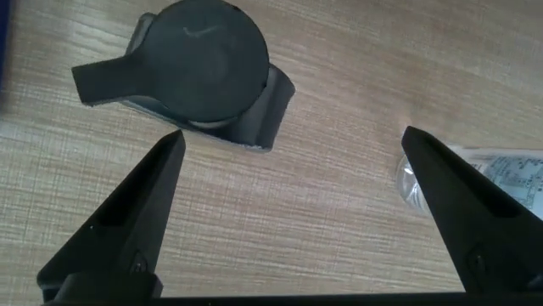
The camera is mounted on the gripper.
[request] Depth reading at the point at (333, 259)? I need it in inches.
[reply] 8.8 inches
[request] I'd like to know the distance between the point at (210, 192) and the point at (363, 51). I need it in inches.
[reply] 6.4 inches
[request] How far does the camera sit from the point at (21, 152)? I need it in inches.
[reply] 7.0 inches
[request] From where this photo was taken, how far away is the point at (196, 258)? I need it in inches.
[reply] 7.9 inches
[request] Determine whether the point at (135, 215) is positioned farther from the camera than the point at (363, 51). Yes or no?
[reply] no
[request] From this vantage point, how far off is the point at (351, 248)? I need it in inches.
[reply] 8.9 inches
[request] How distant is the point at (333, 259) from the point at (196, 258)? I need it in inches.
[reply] 4.3 inches
